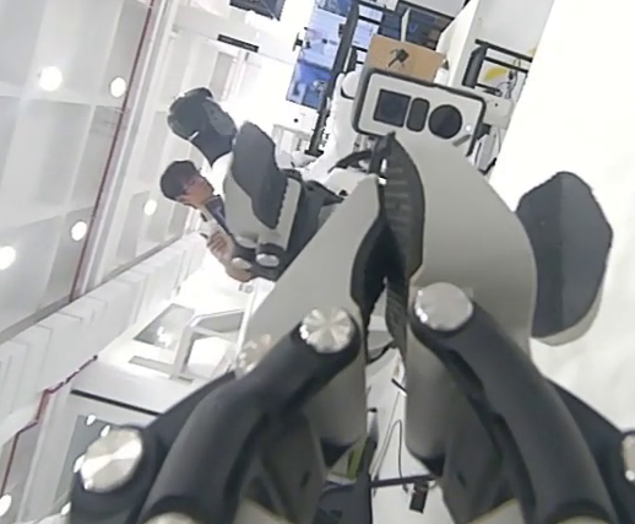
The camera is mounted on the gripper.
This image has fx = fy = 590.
| the spot at pixel 411,95 depth value | 0.25 m |
| the spot at pixel 114,346 depth value | 6.42 m |
| the spot at pixel 37,209 depth value | 5.39 m |
